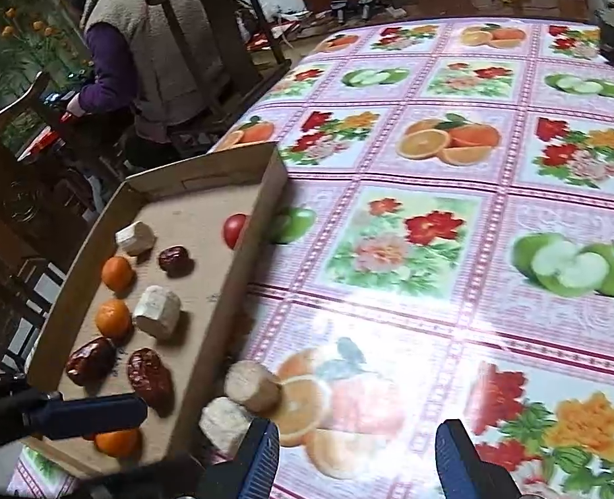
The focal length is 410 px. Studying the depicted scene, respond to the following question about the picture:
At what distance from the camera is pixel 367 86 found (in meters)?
0.45

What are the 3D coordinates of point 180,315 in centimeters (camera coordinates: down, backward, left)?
(5.0, -31.4, 10.3)

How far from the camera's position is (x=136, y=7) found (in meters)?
1.02

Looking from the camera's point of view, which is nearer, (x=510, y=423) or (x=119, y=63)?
(x=510, y=423)

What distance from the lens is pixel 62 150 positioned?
1350mm

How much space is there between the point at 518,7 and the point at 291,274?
204.6 cm

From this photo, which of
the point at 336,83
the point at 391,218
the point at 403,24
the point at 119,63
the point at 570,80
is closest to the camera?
the point at 391,218

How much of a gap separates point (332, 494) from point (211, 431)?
0.08m

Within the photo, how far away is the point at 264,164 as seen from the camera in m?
0.38

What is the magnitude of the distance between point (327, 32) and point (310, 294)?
217.0 cm

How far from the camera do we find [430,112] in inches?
14.68

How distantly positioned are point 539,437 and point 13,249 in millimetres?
2887

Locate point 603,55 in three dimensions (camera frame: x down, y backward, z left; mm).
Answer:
(-253, -348, -333)

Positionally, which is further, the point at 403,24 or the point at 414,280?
the point at 403,24

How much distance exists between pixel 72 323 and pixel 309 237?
255 millimetres

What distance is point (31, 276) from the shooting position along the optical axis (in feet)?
7.45

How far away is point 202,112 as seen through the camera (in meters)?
1.41

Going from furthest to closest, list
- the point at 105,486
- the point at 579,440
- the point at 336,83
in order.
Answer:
the point at 336,83 → the point at 579,440 → the point at 105,486

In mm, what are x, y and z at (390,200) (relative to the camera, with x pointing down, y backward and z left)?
(-38, -309, -64)

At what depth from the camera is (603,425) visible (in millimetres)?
146

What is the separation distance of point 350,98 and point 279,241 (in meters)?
0.22

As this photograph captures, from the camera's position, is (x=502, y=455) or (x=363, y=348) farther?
(x=363, y=348)

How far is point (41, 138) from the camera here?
1487 mm
